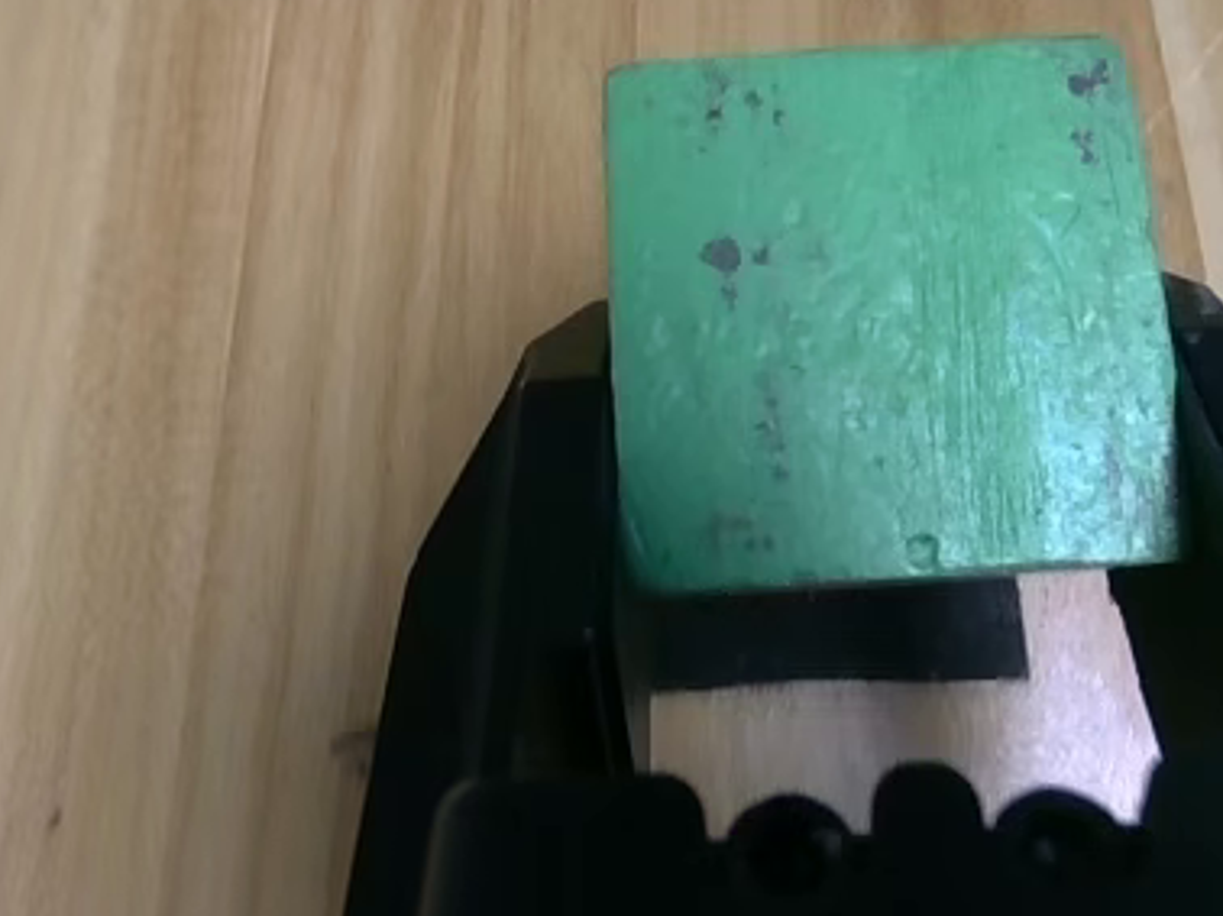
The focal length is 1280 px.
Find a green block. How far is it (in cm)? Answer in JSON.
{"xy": [897, 360], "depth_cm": 9.6}
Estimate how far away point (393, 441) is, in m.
0.17
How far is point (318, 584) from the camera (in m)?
0.16
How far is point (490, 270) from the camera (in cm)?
18.3
